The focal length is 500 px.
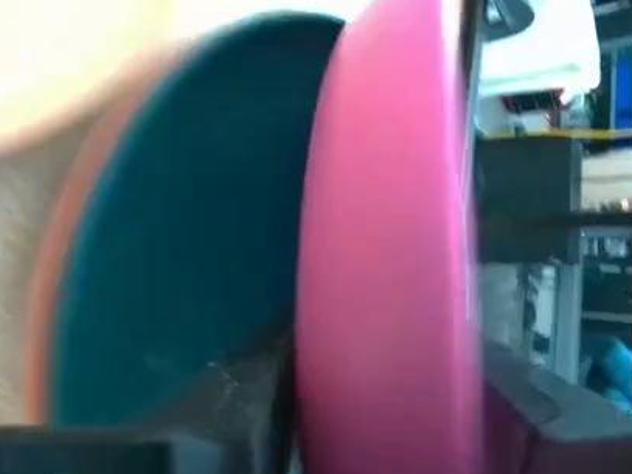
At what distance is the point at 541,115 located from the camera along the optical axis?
301.9cm

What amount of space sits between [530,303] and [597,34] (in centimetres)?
281.5

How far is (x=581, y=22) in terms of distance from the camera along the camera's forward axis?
91.15 inches

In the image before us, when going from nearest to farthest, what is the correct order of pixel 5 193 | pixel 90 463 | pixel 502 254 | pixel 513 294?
1. pixel 90 463
2. pixel 5 193
3. pixel 502 254
4. pixel 513 294

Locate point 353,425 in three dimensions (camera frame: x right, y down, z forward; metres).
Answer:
(0.005, 0.026, 0.069)

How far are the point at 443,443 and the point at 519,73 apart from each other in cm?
267.9

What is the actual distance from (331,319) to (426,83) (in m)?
0.037

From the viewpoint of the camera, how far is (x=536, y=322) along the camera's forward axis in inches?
116.15

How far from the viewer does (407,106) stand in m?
0.074

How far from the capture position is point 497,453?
0.069 metres

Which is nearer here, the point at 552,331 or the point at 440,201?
the point at 440,201

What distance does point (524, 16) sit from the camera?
0.493 metres

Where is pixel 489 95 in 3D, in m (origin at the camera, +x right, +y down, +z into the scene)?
(0.993, -0.805, 2.851)

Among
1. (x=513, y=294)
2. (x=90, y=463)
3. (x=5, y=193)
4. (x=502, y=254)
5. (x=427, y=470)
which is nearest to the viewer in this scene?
(x=90, y=463)

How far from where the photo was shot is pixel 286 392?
0.078 m

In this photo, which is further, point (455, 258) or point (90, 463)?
point (455, 258)

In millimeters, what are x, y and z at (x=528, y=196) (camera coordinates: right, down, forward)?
(898, -170, 2114)

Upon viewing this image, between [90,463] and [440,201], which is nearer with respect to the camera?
[90,463]

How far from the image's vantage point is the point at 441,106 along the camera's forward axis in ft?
0.237

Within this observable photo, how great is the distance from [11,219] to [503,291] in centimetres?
284.3

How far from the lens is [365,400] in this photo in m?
0.069
